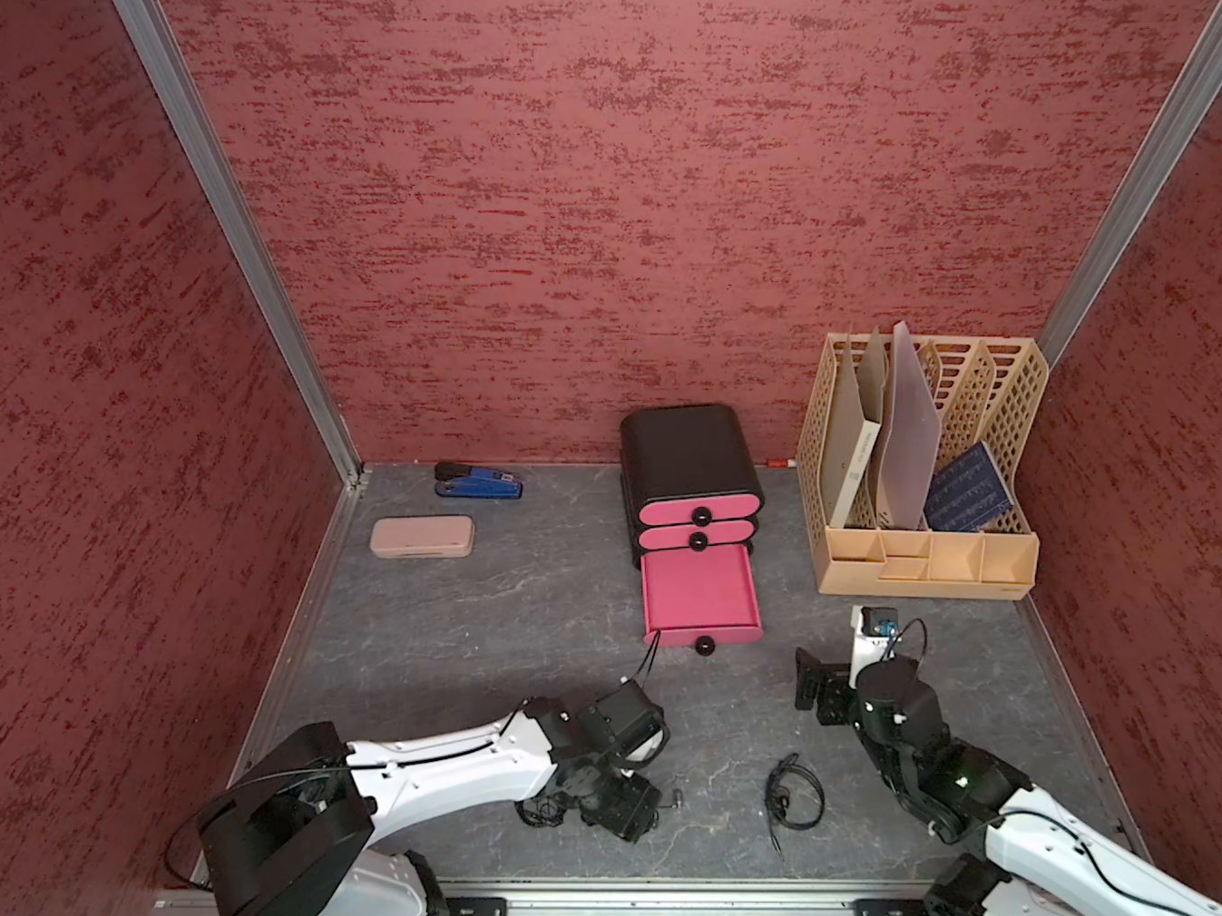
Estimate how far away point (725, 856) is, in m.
0.815
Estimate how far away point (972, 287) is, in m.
0.992
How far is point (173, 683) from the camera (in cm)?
79.5
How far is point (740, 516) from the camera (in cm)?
98.7
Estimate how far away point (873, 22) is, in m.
0.732
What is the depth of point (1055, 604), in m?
1.057
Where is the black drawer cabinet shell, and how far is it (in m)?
(691, 450), 1.048 m
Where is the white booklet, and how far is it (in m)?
(869, 433), 0.880 m
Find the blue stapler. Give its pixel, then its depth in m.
(454, 481), 1.187 m
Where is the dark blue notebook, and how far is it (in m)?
(974, 493), 1.031 m
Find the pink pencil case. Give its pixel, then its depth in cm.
(390, 536), 110.4 cm
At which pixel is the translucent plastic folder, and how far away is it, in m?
(909, 443), 1.049 m
